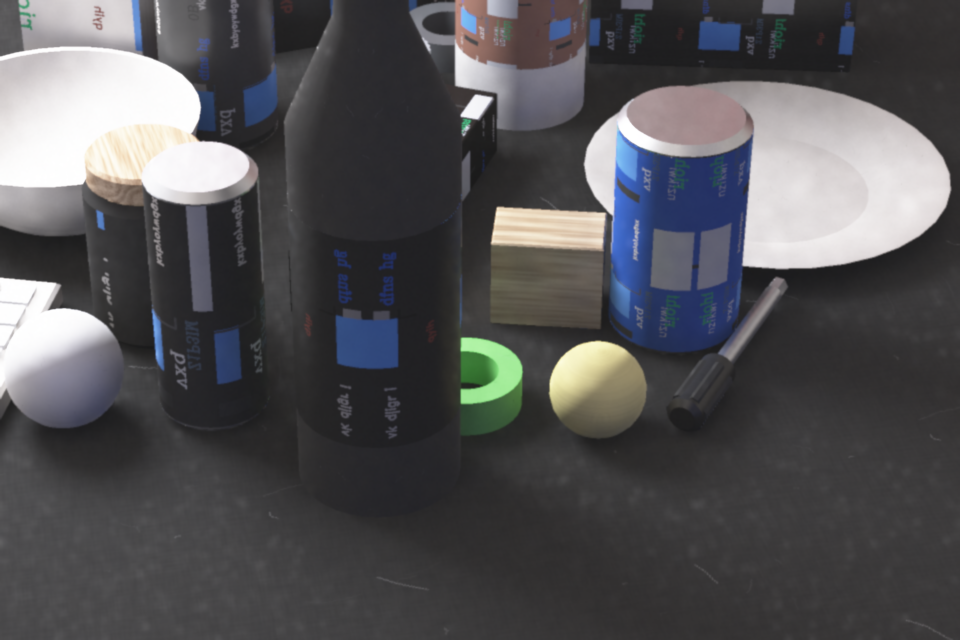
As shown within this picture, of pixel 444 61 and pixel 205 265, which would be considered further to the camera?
pixel 444 61

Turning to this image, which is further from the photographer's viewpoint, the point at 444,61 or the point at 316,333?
the point at 444,61

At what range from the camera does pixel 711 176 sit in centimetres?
114.8

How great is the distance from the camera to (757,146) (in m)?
1.375

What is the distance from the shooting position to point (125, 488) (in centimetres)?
111.8

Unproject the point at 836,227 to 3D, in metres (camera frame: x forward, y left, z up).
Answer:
(1.304, -0.193, 0.050)

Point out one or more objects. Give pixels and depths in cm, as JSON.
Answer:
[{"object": "block", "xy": [548, 268], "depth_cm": 121.0}]

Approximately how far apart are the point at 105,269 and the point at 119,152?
0.059 m

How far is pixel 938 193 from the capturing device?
4.305 ft

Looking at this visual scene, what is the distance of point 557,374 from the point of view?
44.75 inches

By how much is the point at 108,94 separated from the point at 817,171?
1.319 feet

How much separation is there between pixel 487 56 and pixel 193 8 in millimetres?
173

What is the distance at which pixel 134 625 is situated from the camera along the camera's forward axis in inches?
40.93

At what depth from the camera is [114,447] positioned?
3.752 ft

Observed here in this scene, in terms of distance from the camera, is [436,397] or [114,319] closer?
[436,397]

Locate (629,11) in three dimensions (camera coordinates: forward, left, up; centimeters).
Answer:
(144.2, -9.0, 18.5)

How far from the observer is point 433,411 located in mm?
1080

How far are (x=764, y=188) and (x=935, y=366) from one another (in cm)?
17.8
